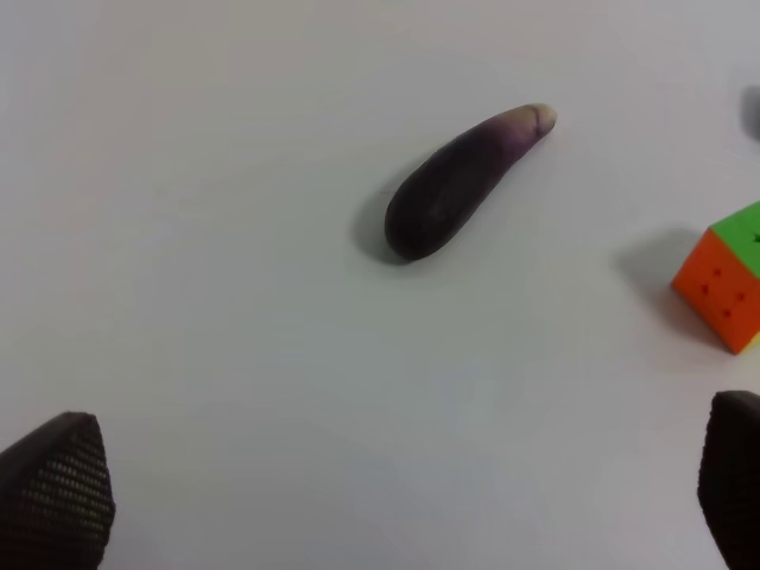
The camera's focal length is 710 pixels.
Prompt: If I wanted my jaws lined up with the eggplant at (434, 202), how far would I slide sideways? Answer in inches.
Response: right: 0.8 in

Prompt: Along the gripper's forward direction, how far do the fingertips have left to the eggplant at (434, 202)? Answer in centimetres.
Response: 18.5 cm

